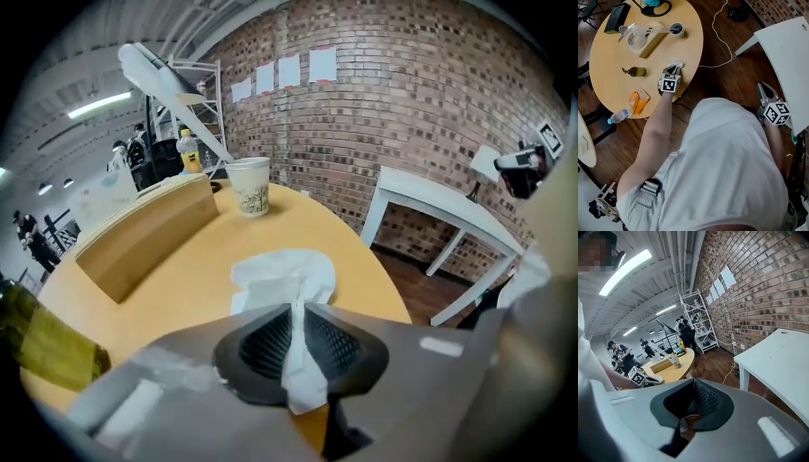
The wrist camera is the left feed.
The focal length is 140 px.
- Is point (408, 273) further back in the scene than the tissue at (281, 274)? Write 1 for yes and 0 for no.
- 1
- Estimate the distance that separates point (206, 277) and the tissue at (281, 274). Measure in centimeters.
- Approximately 8.6 cm.
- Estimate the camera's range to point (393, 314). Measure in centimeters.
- Point (393, 314) sits about 10.1 cm away.
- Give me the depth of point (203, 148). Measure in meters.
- The camera is 1.429 m from point (203, 148).
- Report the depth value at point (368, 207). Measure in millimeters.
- About 1048 mm.
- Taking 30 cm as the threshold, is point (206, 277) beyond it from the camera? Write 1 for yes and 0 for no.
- 0
